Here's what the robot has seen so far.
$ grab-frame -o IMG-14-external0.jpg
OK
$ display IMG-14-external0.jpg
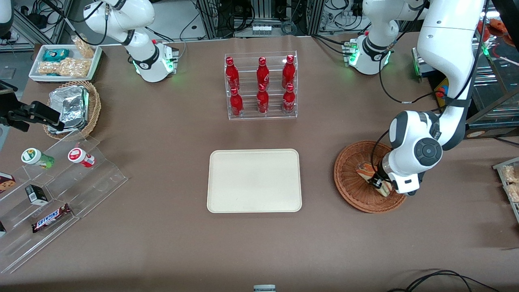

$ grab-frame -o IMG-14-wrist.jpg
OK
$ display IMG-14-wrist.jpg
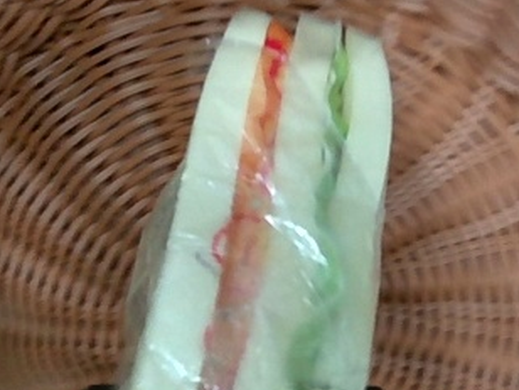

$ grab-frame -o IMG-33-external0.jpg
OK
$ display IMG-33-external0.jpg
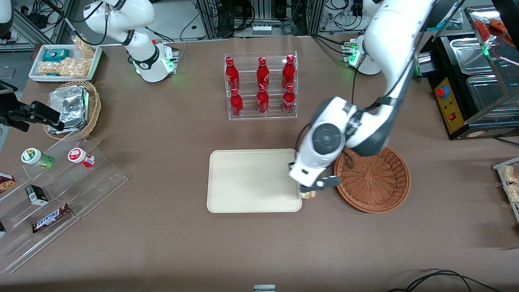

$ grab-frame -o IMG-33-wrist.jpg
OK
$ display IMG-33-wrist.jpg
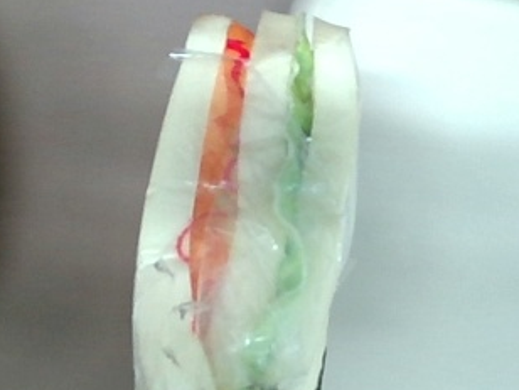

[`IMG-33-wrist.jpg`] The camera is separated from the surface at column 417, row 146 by 0.308 m.
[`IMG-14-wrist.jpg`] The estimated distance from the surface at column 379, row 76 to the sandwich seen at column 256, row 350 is 0.085 m.
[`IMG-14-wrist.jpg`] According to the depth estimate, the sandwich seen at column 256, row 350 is 0.135 m from the camera.
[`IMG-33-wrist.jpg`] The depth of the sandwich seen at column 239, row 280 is 0.123 m.
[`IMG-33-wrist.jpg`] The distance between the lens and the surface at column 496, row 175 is 0.309 m.
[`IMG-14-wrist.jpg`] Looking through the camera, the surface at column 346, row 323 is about 0.142 m away.
